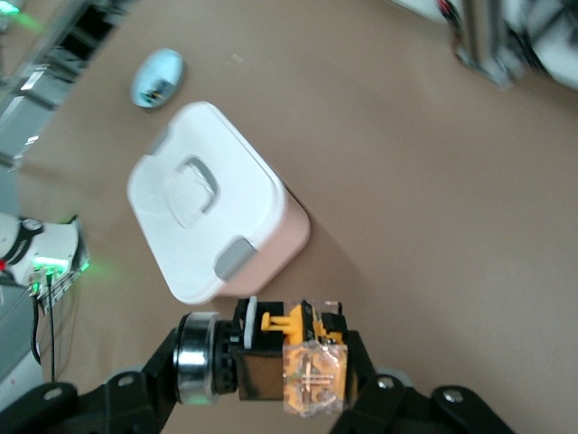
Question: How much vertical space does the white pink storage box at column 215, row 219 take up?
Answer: 157mm

